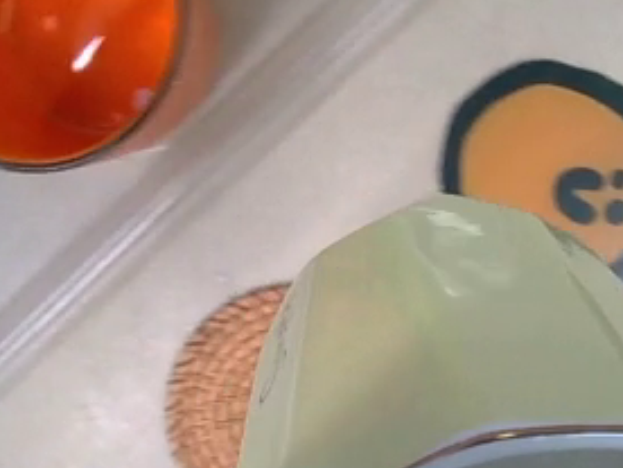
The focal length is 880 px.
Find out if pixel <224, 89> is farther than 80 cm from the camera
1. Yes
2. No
2
